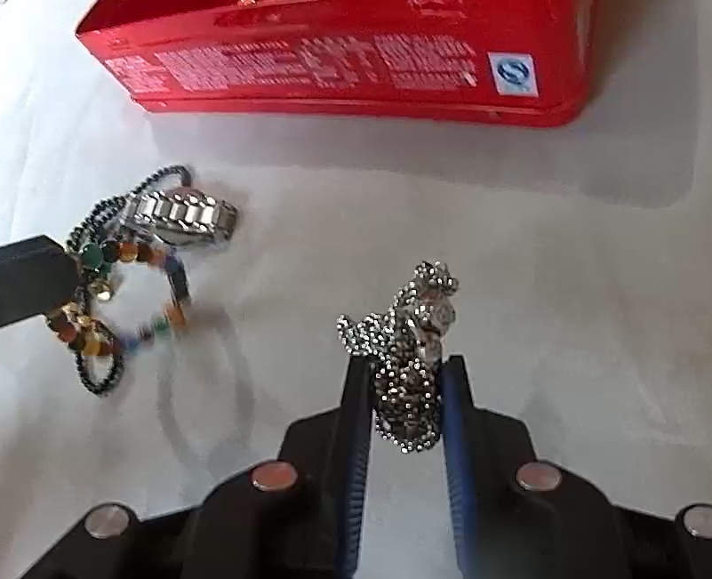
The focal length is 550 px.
Say the depth of the surface at (222, 365). [cm]

About 20.7 cm.

Relative to the surface at (675, 351), how far back does the surface at (78, 509) sit in cm?

About 5.8 cm.

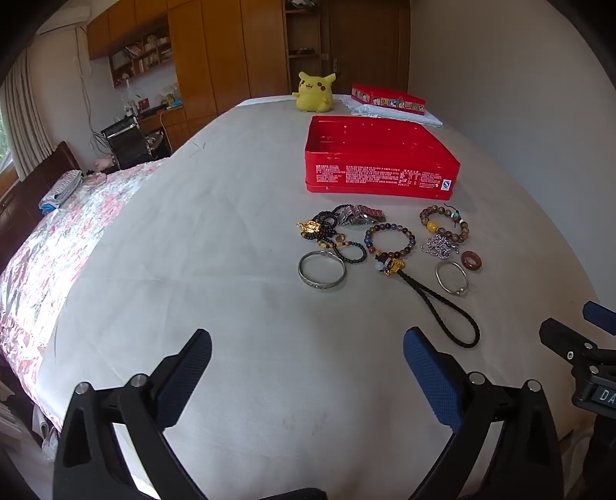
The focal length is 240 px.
Say the depth of the surface at (235, 328). [cm]

About 20.7 cm.

Relative to the surface at (387, 319), how far back does the surface at (181, 89) sit in cm?

About 141.7 cm.

